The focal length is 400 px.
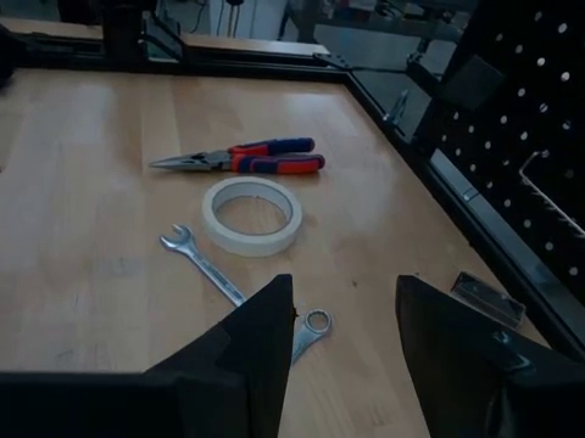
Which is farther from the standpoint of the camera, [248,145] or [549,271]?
[248,145]

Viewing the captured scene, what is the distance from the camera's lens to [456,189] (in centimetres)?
48.5

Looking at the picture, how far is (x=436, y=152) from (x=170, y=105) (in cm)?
36.9

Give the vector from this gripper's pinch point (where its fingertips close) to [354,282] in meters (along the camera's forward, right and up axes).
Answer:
(0.263, 0.044, -0.041)

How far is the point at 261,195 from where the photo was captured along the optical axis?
436 millimetres

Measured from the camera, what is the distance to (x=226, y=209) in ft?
1.36

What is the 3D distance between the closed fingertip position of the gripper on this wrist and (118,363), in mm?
233

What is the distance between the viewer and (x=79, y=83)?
1.799ft

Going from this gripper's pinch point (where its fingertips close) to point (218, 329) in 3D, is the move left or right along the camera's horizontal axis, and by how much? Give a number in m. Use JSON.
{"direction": "left", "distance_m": 0.028}

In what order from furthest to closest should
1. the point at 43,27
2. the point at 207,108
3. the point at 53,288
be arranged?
the point at 43,27
the point at 207,108
the point at 53,288

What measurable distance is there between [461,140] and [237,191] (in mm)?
278

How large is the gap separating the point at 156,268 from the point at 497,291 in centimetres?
32.0

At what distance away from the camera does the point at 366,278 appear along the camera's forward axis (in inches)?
14.89

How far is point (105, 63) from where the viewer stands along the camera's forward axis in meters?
0.58

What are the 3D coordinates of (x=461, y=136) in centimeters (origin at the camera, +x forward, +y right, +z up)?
(47.7, 20.7, 10.1)

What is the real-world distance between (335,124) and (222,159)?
217 millimetres

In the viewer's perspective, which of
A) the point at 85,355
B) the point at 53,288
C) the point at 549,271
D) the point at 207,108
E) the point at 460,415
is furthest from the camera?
the point at 207,108

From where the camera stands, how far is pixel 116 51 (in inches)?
22.96

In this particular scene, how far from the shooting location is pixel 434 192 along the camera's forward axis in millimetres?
500

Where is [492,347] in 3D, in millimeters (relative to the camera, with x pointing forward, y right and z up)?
(64, 33, -21)

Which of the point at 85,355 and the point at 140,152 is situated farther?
the point at 140,152

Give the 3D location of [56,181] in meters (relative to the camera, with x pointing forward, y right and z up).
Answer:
(0.401, -0.235, 0.037)

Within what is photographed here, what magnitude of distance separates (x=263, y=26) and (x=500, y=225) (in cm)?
200.0

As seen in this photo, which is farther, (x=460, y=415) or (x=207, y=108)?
(x=207, y=108)

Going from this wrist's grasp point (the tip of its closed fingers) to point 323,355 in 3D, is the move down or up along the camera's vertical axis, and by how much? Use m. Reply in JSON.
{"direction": "down", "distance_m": 0.089}

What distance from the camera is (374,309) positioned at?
35.2 centimetres

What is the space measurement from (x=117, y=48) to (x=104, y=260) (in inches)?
15.13
